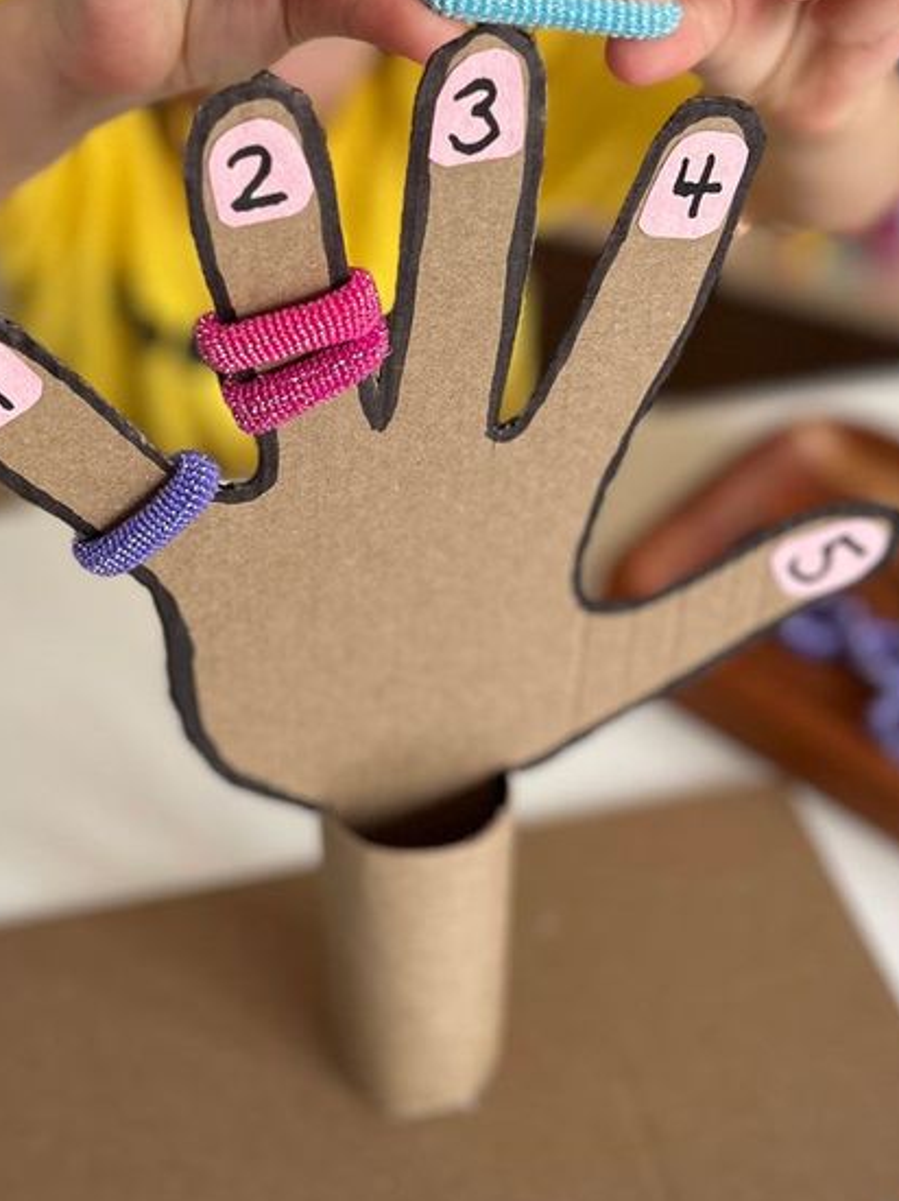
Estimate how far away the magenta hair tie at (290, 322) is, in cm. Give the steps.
Endpoints: (204, 363), (382, 308)
Physical span: about 4.1 cm
Apparent span = sqrt((382 - 204)^2 + (363 - 308)^2) = 186 px
Focal length: about 1570 px
Distance = focal length * physical span / apparent span = 1570 * 4.1 / 186 = 34.6 cm
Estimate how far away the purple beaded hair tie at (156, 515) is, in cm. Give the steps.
Endpoints: (87, 572), (217, 465)
Physical span: about 3.9 cm
Apparent span = sqrt((217 - 87)^2 + (572 - 465)^2) = 168 px
Distance = focal length * physical span / apparent span = 1570 * 3.9 / 168 = 36.4 cm
